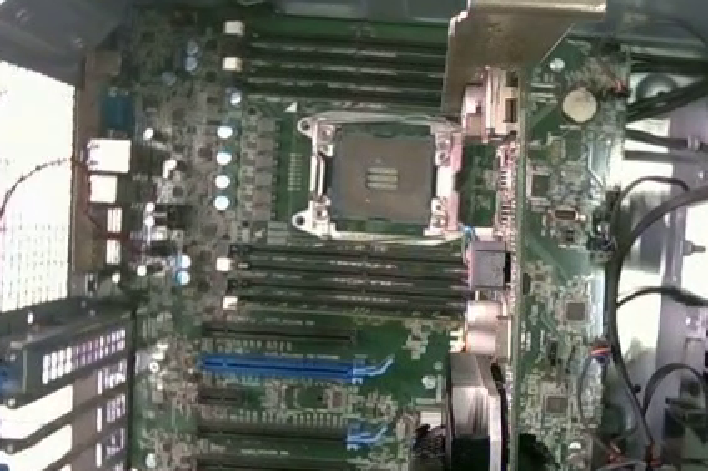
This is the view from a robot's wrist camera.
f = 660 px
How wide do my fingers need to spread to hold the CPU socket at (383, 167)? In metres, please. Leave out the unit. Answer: 0.086
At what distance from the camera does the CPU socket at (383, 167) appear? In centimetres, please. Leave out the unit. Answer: 38.7
